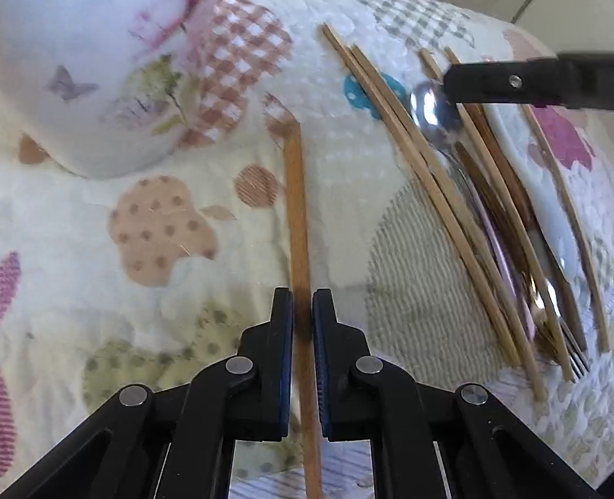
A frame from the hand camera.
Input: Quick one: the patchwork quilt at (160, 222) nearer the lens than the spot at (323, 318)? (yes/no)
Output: No
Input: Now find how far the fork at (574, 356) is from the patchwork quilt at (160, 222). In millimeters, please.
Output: 243 mm
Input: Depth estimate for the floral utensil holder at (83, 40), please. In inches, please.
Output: 2.4 in
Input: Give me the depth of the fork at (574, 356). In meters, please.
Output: 0.156 m
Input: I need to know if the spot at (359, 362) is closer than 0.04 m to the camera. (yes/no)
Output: No
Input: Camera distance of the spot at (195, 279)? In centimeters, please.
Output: 13.4 cm
